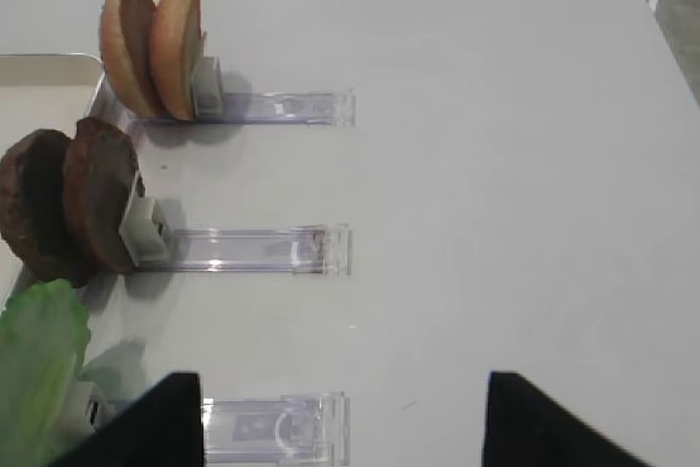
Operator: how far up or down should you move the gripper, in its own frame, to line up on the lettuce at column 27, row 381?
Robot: down by 6.7cm
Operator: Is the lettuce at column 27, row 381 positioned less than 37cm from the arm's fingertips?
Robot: yes
